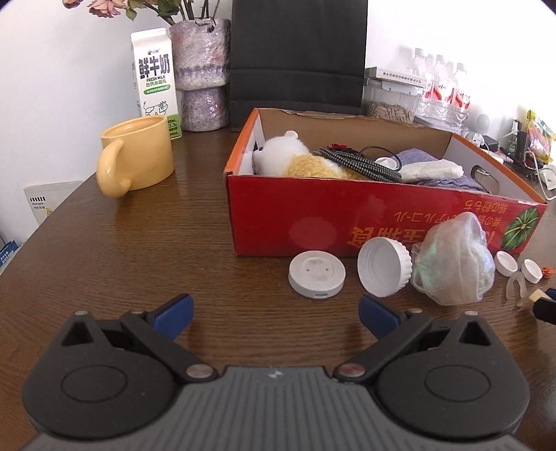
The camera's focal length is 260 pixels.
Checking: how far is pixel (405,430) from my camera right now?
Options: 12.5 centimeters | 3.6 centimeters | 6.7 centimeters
3.6 centimeters

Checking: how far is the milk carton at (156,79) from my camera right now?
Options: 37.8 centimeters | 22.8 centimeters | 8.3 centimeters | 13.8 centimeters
37.8 centimeters

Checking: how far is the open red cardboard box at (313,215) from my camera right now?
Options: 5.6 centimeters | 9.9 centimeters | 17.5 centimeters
17.5 centimeters

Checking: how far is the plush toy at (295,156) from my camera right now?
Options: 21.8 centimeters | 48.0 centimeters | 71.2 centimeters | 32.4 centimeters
21.8 centimeters

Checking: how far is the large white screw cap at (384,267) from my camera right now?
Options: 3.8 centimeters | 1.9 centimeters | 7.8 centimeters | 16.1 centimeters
16.1 centimeters

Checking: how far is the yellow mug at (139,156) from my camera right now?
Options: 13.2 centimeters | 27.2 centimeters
27.2 centimeters

